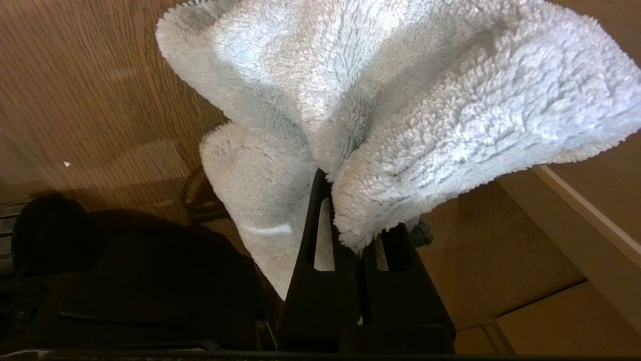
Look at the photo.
**Question:** Looking at this photo, what's the depth of the spot at pixel column 127, row 54 (m)?
**Answer:** 0.361 m

**Question:** From the spot at pixel column 435, row 261, how far is the spot at pixel column 49, row 124 (m)?
**Answer:** 0.797 m

**Question:** Find the distance between the spot at pixel column 167, row 236 and the camera. Report lengths in m.
**Answer:** 0.505 m

